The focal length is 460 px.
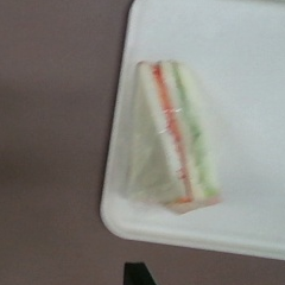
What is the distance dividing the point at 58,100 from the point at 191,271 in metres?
0.239

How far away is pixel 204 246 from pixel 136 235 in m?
0.075

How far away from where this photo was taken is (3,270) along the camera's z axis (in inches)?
20.11

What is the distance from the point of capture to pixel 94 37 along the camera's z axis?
45.7 cm

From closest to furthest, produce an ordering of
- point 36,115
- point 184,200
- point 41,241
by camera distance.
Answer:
point 184,200 < point 36,115 < point 41,241

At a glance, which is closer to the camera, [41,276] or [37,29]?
[37,29]

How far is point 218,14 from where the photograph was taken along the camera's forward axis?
0.463m

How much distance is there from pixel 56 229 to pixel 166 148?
16.0cm

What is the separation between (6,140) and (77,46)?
12.4 centimetres

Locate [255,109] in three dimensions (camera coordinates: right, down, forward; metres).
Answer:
(0.112, -0.034, 0.492)

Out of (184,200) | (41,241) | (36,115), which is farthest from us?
(41,241)

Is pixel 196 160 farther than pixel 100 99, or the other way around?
pixel 100 99

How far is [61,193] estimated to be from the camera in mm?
495

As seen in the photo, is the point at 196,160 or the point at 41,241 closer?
the point at 196,160

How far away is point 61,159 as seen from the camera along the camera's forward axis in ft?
1.592

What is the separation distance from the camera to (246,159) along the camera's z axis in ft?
1.656

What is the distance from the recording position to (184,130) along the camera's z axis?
0.448 meters

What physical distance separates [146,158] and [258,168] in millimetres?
116

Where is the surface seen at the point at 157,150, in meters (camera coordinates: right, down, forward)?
(0.013, 0.007, 0.460)

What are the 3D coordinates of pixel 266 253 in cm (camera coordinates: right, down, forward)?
(12.9, 11.8, 53.4)

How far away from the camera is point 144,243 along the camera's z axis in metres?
0.519

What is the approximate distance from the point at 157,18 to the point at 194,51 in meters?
0.050

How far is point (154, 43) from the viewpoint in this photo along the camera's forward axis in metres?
0.463
